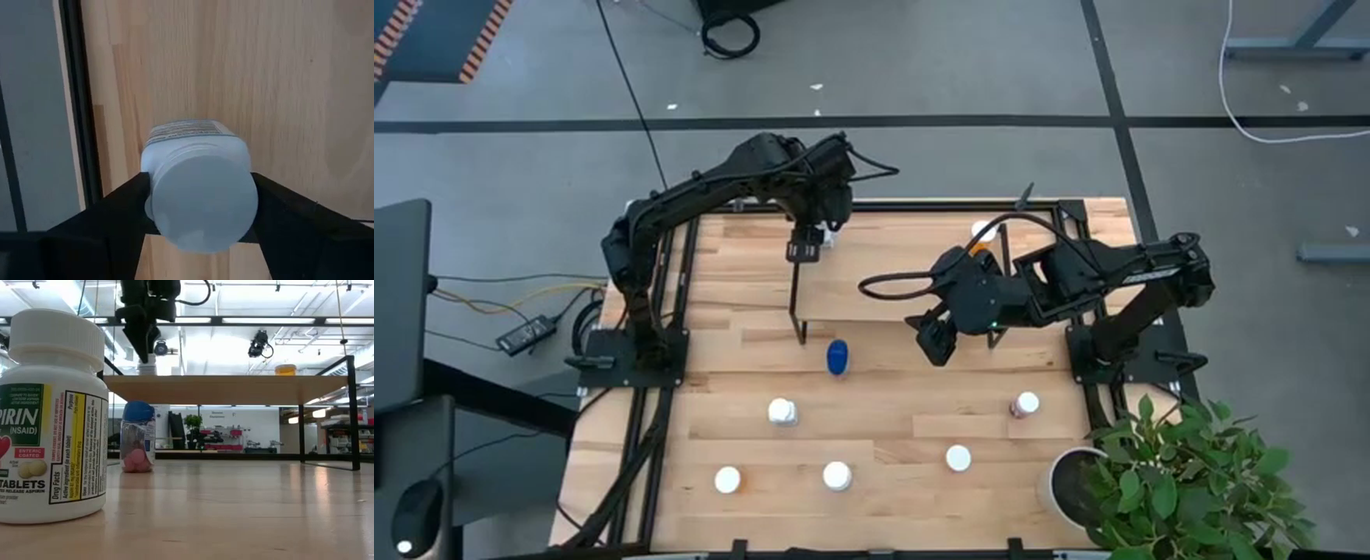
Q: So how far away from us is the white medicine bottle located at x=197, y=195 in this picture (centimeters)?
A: about 9.0 centimeters
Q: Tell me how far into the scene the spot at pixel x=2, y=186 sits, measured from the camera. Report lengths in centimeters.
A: about 115.9 centimeters
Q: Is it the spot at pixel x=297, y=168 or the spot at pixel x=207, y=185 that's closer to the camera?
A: the spot at pixel x=207, y=185
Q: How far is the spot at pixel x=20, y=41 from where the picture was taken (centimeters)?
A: about 110.6 centimeters
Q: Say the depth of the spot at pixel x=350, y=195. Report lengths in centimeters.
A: about 16.3 centimeters
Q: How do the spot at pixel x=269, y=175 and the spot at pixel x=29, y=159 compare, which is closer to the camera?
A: the spot at pixel x=269, y=175
